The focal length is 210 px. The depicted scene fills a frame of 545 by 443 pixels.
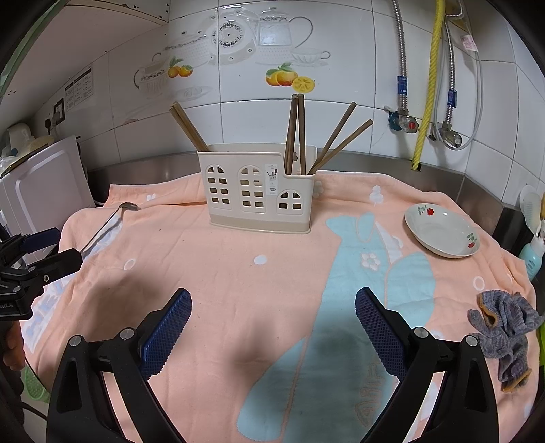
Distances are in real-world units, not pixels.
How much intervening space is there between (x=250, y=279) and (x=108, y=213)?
388 mm

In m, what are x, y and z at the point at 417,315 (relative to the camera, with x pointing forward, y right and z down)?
(0.209, 0.189, 0.109)

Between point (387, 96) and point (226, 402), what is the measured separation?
1.861 ft

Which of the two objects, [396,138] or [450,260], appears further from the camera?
[396,138]

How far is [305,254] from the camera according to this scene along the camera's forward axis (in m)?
0.322

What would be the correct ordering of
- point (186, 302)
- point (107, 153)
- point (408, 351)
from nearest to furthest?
point (408, 351) < point (186, 302) < point (107, 153)

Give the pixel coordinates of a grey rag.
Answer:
(503, 327)

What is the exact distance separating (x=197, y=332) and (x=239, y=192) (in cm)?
22.2

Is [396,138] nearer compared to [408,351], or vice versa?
[408,351]

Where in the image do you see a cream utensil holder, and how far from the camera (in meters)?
[258,190], 0.328 meters

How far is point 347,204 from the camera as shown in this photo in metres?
0.441

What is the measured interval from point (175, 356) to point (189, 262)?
15.3cm

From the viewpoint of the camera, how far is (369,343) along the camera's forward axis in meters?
0.192

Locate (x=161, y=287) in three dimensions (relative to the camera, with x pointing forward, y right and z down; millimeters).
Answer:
(262, -157, 80)

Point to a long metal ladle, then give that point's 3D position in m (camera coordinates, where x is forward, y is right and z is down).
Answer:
(105, 224), at (0.359, -0.370, -0.016)

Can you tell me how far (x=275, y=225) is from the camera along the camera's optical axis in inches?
14.29

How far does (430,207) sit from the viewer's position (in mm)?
382

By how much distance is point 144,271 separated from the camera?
28.7cm

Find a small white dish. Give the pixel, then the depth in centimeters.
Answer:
[442, 234], 33.0 centimeters

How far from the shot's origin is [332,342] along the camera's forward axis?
0.655 feet

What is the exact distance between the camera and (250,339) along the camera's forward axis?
20.7cm
